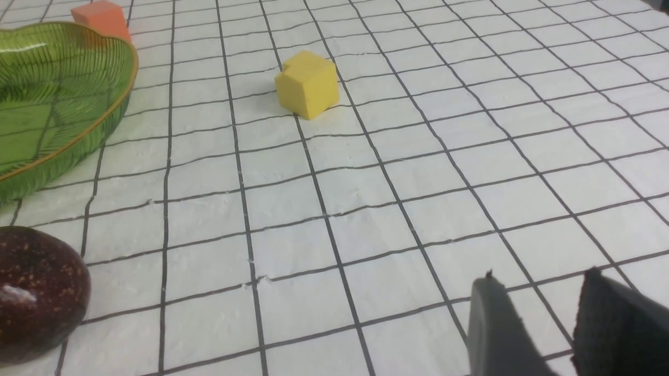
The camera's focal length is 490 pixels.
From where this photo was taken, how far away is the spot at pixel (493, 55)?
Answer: 45.3cm
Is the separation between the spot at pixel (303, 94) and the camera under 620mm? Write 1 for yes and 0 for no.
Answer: 1
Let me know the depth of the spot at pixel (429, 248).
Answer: 28.8cm
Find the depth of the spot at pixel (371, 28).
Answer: 51.0cm
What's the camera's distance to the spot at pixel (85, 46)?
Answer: 45.6cm
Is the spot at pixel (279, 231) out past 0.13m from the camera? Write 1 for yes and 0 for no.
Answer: 1
